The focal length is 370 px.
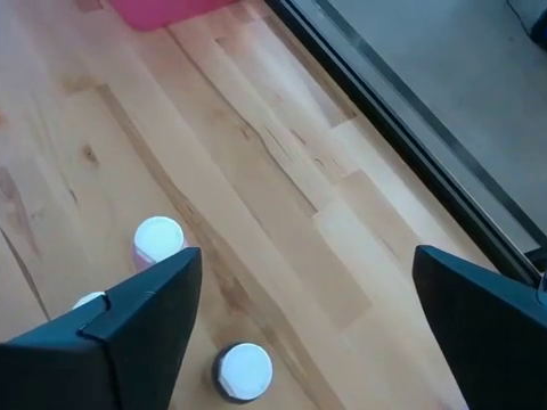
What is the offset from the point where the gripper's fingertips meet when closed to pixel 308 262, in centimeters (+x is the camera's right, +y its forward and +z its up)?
(1.8, 22.2, -3.4)

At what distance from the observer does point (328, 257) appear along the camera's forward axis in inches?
13.27

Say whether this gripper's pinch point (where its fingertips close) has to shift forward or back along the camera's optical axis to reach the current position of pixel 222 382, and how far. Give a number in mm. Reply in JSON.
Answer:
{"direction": "forward", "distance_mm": 80}

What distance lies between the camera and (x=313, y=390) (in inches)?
11.29

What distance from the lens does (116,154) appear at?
0.334 m

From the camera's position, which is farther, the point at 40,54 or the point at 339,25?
the point at 339,25

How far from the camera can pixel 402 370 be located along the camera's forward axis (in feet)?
1.010

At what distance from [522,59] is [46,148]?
8.070 ft

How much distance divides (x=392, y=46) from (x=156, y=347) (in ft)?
6.655

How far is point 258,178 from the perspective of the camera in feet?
1.168

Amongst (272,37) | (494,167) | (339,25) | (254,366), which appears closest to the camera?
(254,366)

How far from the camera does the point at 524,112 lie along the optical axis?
1837mm

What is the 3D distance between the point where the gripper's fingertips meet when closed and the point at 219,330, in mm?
206

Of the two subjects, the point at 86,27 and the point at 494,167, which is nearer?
the point at 86,27

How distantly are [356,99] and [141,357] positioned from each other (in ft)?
1.317

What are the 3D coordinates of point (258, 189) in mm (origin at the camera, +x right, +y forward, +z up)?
(-14, 351, 15)

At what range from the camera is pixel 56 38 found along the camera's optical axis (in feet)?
1.222

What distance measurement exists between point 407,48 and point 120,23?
5.816 feet

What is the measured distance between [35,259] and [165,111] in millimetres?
173

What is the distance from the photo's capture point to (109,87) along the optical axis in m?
0.362

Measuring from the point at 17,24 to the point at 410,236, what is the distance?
0.445 metres

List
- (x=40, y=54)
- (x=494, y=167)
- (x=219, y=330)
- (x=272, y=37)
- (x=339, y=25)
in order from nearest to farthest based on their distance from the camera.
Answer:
1. (x=219, y=330)
2. (x=40, y=54)
3. (x=272, y=37)
4. (x=494, y=167)
5. (x=339, y=25)

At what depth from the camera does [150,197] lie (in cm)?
32.4

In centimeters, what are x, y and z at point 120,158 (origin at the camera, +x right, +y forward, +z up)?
(-13.6, 33.3, 4.1)

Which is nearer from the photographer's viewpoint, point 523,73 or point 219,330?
point 219,330

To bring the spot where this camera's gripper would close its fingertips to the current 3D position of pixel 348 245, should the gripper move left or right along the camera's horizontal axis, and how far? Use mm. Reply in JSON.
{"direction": "right", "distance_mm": 57}

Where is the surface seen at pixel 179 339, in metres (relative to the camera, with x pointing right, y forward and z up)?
(-0.023, 0.090, -0.032)
